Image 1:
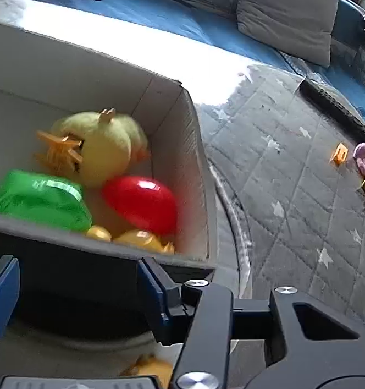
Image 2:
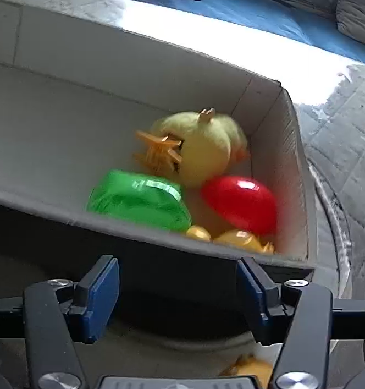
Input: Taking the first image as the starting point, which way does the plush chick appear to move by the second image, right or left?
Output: Right.
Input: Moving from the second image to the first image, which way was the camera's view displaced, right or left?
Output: Right.
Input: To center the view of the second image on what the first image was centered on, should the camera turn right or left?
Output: Right.
